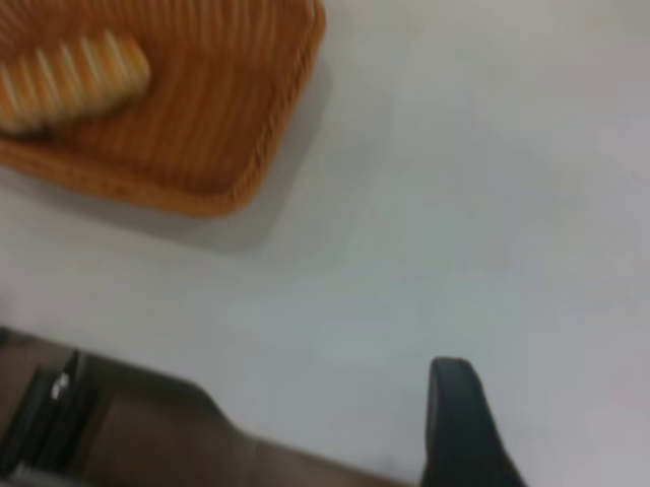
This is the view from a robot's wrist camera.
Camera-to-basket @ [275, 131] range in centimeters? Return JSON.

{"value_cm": 45.1}

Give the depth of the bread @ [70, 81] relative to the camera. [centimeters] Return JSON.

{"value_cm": 50.2}

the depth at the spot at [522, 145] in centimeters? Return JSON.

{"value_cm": 54.0}

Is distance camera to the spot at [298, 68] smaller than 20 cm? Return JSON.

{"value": false}

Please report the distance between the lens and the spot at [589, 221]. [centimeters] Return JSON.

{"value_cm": 52.0}

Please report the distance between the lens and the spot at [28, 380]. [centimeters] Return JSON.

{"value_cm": 49.2}

